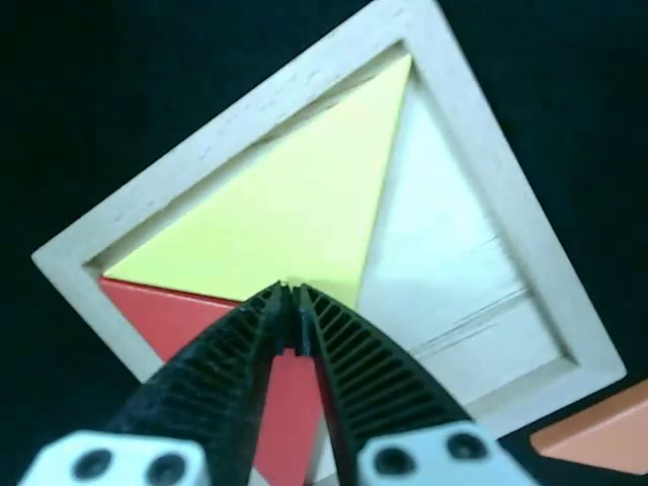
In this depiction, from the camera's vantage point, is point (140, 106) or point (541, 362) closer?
point (140, 106)

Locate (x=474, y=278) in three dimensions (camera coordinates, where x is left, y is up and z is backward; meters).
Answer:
(-0.047, -0.013, -0.137)

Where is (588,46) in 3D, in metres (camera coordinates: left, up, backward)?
(-0.070, 0.049, -0.120)

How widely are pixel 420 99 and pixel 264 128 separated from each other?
0.042m

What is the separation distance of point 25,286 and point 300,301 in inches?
3.26

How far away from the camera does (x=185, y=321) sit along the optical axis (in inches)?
5.41

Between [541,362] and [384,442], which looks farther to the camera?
[541,362]

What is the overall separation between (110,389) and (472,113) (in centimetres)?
13.6

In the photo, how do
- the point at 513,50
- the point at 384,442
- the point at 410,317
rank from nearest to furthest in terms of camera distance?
1. the point at 384,442
2. the point at 513,50
3. the point at 410,317

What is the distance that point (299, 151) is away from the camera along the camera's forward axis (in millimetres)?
124

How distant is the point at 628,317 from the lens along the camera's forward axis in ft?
0.463

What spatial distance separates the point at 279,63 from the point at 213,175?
0.114ft

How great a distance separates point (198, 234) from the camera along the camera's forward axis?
0.131 metres

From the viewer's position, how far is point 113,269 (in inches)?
5.26

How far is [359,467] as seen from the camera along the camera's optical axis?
0.072m

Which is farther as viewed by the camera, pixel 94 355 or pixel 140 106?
pixel 94 355

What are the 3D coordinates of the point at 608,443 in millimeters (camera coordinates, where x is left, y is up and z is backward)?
(-93, -67, -148)

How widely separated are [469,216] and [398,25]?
0.179 ft

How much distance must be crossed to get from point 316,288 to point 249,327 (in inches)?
1.19

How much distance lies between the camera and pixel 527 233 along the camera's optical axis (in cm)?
13.2

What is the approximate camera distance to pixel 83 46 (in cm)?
11.9

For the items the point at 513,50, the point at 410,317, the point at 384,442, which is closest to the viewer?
the point at 384,442

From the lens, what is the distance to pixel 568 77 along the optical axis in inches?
4.80
